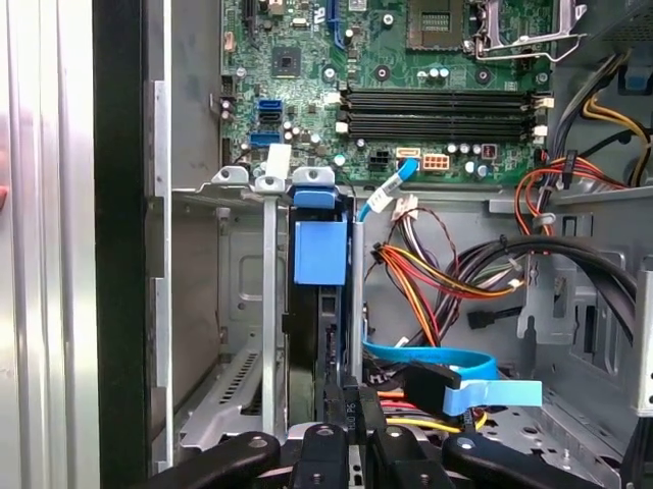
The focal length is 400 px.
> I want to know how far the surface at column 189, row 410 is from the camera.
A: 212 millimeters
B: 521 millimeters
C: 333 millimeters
A
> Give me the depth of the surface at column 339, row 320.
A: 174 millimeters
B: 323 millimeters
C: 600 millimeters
A
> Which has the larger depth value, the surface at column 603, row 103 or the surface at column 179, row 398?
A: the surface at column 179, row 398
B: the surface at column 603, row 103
B
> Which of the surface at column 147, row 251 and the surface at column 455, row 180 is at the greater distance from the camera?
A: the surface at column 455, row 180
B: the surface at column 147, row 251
A
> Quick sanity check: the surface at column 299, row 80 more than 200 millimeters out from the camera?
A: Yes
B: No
A
